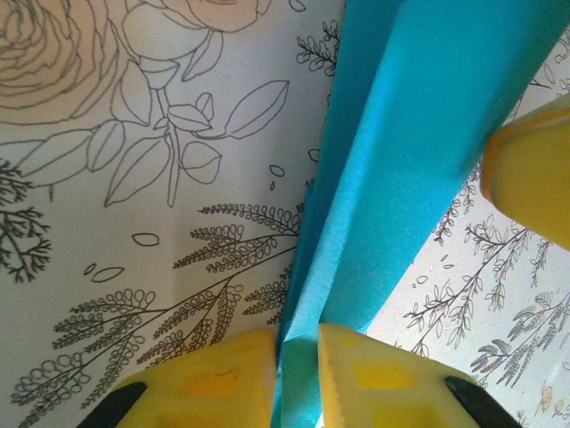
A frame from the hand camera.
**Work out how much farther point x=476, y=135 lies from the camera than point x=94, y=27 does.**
3 cm

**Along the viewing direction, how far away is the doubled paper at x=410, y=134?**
9 cm

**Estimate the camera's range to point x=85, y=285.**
7 cm

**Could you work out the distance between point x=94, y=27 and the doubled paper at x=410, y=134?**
8 cm

